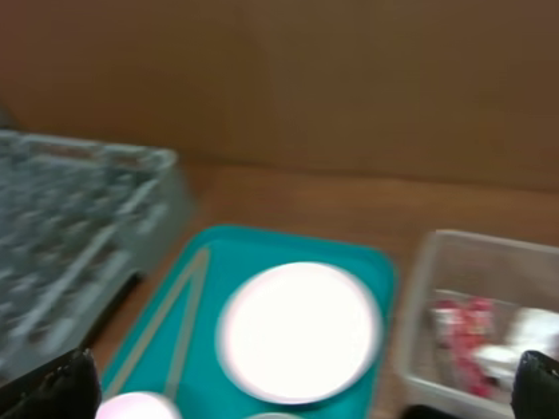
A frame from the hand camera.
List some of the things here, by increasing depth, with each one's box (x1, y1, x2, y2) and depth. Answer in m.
- red and white packet: [433, 297, 492, 398]; 0.476 m
- white round plate: [217, 262, 381, 404]; 0.522 m

